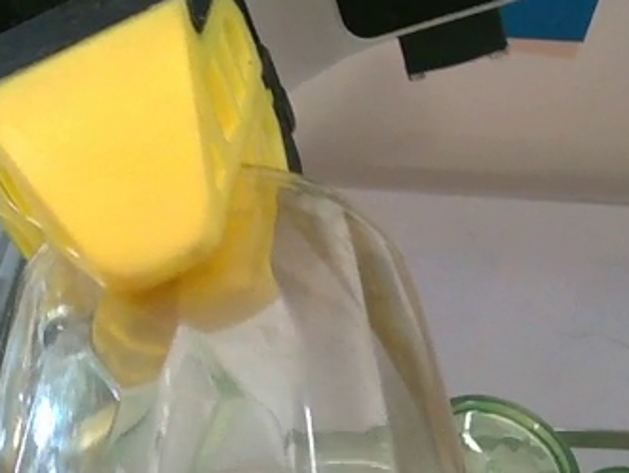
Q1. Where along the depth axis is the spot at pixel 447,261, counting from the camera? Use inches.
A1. 25.6

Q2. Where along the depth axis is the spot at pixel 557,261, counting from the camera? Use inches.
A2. 26.4

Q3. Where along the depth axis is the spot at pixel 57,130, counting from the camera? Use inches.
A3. 3.6

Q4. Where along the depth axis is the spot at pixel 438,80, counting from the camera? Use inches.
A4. 29.0

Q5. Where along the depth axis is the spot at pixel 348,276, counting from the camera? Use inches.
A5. 3.9

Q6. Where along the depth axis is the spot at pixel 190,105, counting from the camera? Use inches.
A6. 3.6

